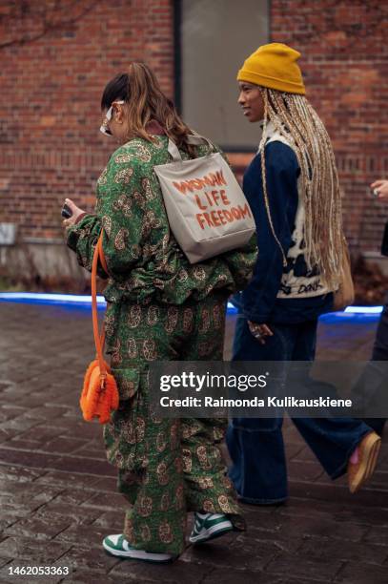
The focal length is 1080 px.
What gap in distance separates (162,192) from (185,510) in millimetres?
1275

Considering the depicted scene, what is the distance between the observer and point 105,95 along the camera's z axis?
420 cm

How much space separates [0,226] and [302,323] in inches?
291

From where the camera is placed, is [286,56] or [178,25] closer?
[286,56]

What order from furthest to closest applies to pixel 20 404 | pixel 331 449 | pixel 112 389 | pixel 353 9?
1. pixel 353 9
2. pixel 20 404
3. pixel 331 449
4. pixel 112 389

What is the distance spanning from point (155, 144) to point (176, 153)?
9 centimetres

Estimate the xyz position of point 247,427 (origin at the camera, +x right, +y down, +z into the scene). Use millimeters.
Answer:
(244, 618, 4926)

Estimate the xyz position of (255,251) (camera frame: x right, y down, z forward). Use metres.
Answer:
(0.25, -0.17, 4.40)

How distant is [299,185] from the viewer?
4.75 meters

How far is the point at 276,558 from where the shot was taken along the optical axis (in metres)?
4.32

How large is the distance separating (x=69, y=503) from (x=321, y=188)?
1837mm

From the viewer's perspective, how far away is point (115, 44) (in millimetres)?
11258

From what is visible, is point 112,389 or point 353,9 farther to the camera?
point 353,9

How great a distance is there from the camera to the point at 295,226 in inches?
189

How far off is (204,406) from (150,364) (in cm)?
35

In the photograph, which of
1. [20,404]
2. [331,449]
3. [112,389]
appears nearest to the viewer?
[112,389]

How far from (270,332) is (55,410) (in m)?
2.23

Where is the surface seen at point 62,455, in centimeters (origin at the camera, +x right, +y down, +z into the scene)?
(-70, 87, 570)

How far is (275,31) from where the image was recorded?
419 inches

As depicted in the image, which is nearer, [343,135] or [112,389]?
[112,389]

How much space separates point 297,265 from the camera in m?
4.79

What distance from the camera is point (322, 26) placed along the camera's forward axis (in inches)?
411

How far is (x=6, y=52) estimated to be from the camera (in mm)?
11711
